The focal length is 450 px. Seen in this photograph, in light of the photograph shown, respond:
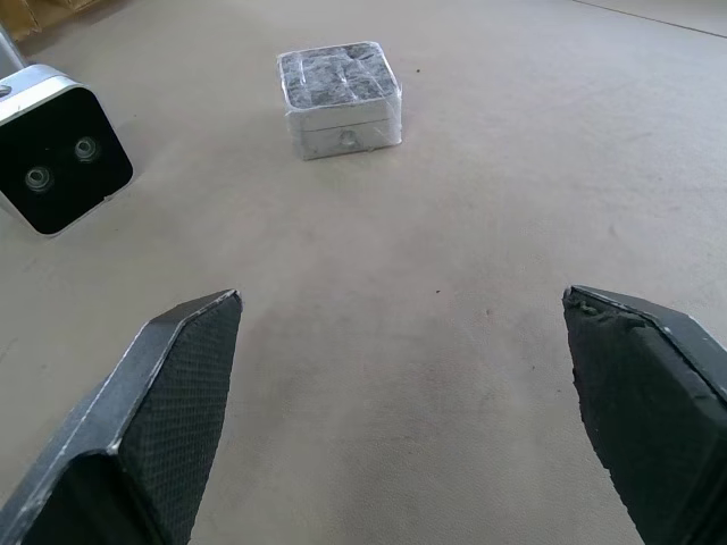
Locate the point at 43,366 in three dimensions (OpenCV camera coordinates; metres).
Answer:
(-0.089, 0.027, 0.126)

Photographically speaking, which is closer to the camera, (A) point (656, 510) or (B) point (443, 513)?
(A) point (656, 510)

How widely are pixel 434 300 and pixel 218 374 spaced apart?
73 millimetres

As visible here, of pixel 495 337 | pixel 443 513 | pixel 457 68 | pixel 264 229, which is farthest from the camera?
pixel 457 68

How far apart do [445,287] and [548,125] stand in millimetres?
103

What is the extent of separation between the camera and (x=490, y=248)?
15.1cm

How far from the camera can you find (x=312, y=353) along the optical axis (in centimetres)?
12.6

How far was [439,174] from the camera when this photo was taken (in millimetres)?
177

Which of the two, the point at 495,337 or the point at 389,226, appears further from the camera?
the point at 389,226

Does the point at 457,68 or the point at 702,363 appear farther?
the point at 457,68

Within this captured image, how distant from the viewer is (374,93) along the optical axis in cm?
17.4

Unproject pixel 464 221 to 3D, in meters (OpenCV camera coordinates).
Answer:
(0.038, -0.017, 0.159)

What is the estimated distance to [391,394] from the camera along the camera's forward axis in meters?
0.118

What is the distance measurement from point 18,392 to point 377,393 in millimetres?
98

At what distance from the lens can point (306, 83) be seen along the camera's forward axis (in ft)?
0.584

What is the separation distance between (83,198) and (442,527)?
0.155 meters

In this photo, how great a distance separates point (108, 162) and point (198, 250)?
5.0 cm

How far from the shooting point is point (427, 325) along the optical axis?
13.2 cm

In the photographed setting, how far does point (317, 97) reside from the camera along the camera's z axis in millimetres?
173

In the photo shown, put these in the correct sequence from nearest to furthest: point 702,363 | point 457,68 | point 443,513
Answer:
point 702,363 → point 443,513 → point 457,68

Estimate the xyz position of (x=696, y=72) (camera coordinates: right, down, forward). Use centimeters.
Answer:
(16.3, -9.6, 21.4)

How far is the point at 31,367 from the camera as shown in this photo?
0.126 m

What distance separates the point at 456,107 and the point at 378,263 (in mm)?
100
